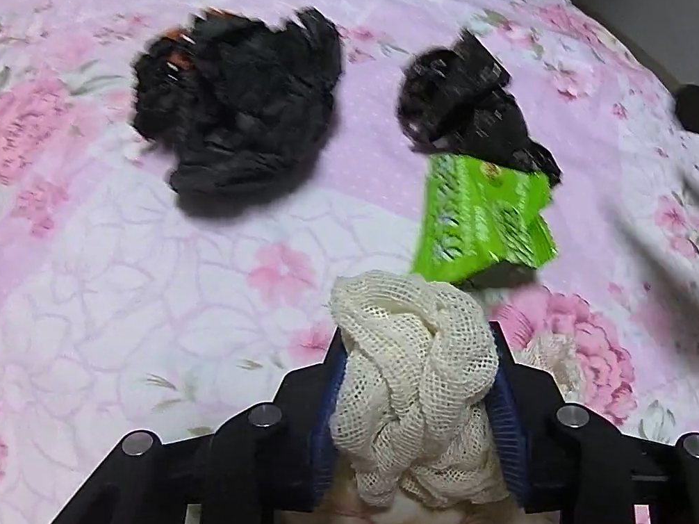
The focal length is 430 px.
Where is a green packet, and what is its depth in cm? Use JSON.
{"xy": [481, 219], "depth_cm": 14.6}
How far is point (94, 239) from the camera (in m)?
0.133
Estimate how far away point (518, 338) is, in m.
0.149
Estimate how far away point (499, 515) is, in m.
0.108
